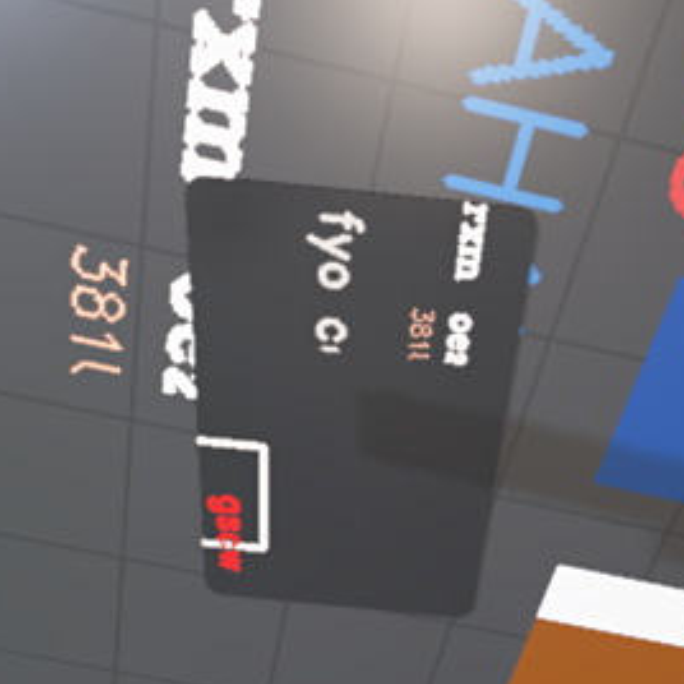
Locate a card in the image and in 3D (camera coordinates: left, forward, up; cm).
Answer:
(350, 389), at (-0.2, 14.9, -0.8)

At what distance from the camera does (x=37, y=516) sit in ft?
0.564

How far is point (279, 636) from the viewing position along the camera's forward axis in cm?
18.0

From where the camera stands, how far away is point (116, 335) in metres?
0.151

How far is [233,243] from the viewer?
0.459 feet

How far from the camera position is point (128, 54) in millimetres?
129

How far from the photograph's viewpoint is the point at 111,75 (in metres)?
0.131

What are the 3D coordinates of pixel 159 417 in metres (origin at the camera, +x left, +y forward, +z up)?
(0.032, 0.158, -0.014)

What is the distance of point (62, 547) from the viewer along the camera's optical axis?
17.5 centimetres

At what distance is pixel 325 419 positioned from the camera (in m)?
0.153
